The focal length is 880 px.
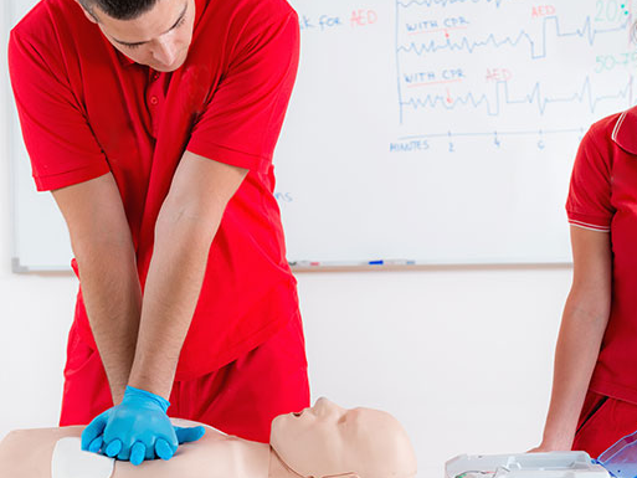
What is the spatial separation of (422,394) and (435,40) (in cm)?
111

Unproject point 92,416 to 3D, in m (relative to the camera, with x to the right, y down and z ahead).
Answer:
(-0.40, 0.31, 1.60)

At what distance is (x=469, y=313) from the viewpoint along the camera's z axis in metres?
2.75

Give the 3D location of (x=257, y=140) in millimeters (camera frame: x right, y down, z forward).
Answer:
(-94, -153, 1386)

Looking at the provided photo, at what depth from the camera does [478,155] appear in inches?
107

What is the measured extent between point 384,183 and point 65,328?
1.09 meters

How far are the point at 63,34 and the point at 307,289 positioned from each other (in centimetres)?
146

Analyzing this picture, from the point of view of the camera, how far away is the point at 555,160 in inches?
107

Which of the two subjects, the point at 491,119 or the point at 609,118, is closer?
the point at 609,118

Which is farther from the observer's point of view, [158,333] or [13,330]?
[13,330]

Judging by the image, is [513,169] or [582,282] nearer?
[582,282]

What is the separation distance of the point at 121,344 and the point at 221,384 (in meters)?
0.23

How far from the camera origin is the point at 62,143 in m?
1.44

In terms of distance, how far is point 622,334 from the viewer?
1.52 metres

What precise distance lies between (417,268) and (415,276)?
0.08ft

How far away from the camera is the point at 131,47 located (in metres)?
1.29

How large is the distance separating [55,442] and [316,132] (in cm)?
173

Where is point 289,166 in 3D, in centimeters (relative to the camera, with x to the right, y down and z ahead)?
(-9, -22, 274)

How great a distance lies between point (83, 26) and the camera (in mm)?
1437

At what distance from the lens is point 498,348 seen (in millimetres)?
2755

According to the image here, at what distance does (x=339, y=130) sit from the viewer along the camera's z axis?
2.72 metres
